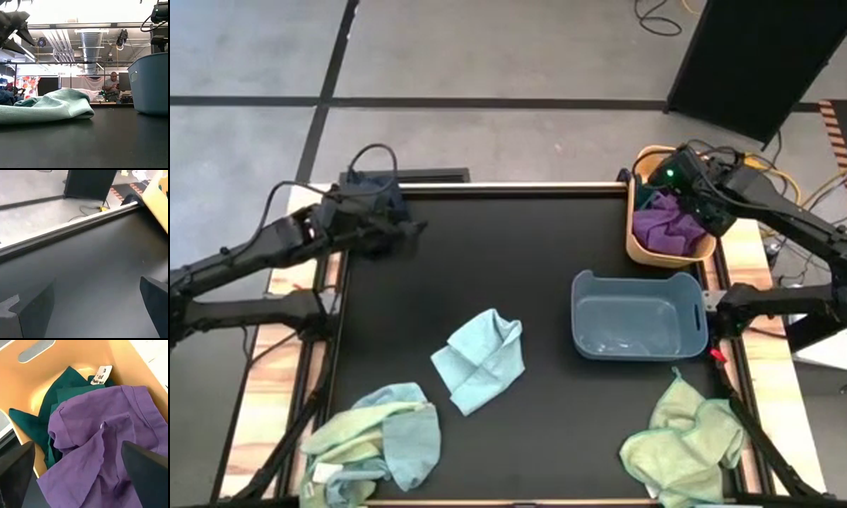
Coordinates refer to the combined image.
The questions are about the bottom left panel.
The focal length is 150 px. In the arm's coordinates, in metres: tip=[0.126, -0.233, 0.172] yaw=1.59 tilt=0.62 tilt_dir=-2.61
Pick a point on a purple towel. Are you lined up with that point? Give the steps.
Purple towel: pixel (105, 447)
Going straight down, the gripper lands at: (96, 450)
Offset right in the image ≈ 0.009 m
Offset up in the image ≈ 0.003 m
Image right, in the arm's axes = (cos(yaw), sin(yaw)) = (cos(1.59), sin(1.59)) = (-0.019, 1.000)
Image up, in the arm's axes = (-sin(yaw), cos(yaw)) = (-1.000, -0.019)
Move = offset right × image right + offset up × image up = 0.009 × (-0.019, 1.000) + 0.003 × (-1.000, -0.019) = (-0.003, 0.009) m
Target = tip + move = (0.126, -0.233) + (-0.003, 0.009) = (0.123, -0.224) m
Length of the move = √((-0.003)² + 0.009²) = 0.009 m
Lined up (within 0.02 m)? 0.009 < 0.02, so yes
